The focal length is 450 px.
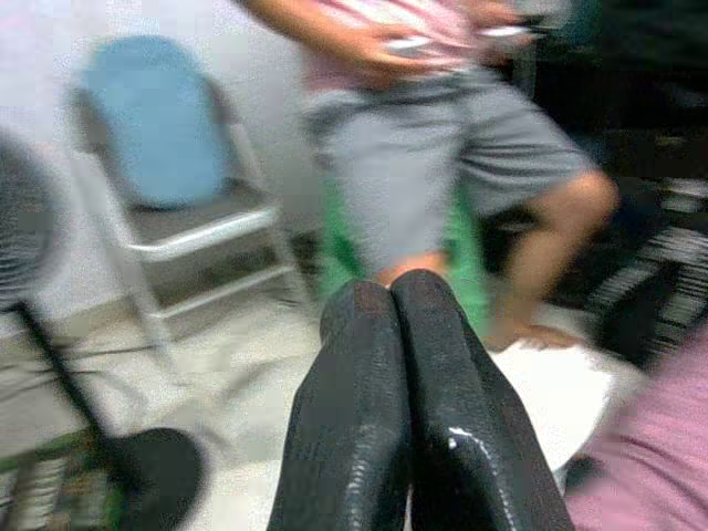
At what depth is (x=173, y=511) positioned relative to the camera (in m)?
0.869

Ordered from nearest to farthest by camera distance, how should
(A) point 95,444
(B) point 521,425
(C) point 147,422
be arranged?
1. (B) point 521,425
2. (A) point 95,444
3. (C) point 147,422

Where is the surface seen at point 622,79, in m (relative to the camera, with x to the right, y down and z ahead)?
(0.580, -0.401, 0.971)

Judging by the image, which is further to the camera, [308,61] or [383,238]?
[308,61]

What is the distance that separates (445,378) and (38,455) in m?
1.056

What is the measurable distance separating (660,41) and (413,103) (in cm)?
53.0

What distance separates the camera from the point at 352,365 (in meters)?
0.064

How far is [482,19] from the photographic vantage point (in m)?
0.846

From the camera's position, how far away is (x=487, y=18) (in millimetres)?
847

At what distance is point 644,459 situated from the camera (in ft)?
1.377

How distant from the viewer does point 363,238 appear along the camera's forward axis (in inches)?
28.77

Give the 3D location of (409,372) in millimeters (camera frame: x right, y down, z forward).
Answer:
(9, 17, 69)

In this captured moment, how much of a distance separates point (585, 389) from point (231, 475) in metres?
0.784

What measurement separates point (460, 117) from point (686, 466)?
0.636 meters

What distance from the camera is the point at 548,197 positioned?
887 millimetres

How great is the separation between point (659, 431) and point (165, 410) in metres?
1.010

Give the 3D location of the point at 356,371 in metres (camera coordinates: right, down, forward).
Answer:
(0.000, 0.015, 0.063)

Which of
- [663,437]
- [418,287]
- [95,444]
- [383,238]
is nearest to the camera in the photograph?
[418,287]

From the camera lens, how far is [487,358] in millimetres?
71

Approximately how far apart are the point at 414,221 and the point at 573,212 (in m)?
0.378

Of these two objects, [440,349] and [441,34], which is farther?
[441,34]

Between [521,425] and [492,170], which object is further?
[492,170]

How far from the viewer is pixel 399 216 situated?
0.710 meters
